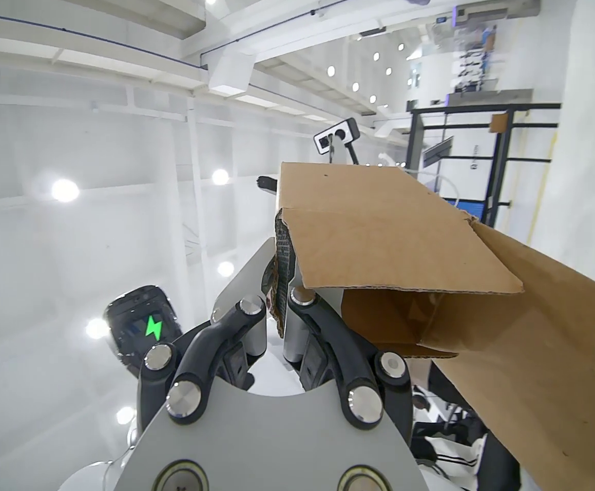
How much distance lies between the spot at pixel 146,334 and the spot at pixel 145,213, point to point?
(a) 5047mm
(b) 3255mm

(b) 3255mm

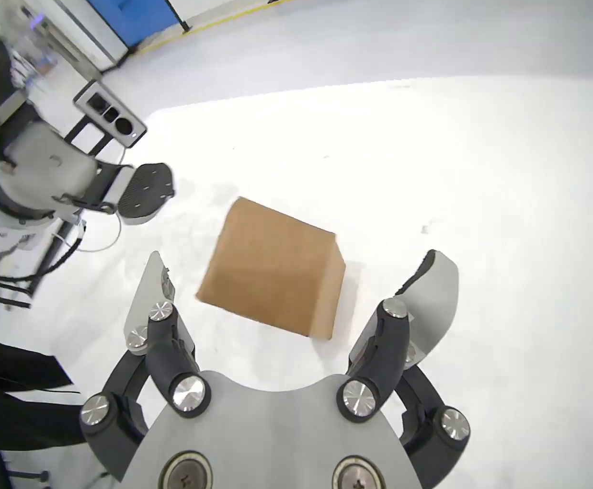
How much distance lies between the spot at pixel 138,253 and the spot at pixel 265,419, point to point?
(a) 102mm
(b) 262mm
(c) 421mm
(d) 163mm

(c) 421mm

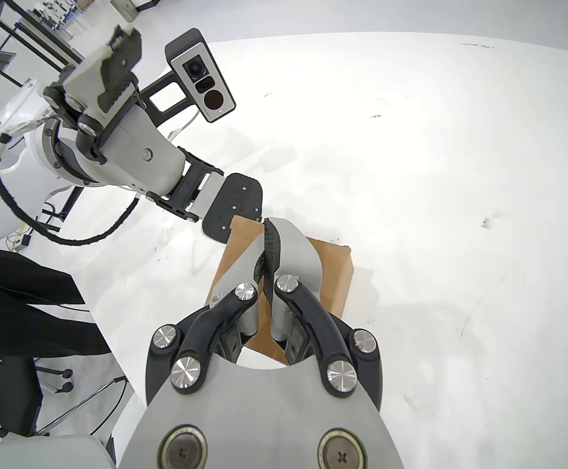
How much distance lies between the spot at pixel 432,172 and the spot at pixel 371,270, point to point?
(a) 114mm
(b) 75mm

(a) 114mm

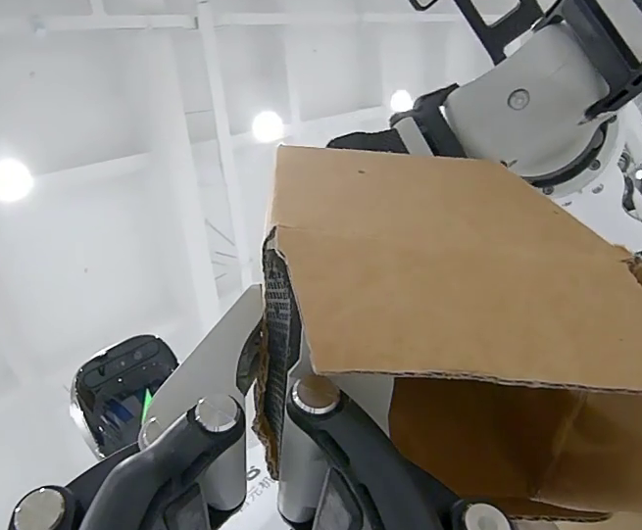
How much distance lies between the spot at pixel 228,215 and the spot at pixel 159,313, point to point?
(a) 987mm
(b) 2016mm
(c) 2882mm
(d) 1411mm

(a) 987mm

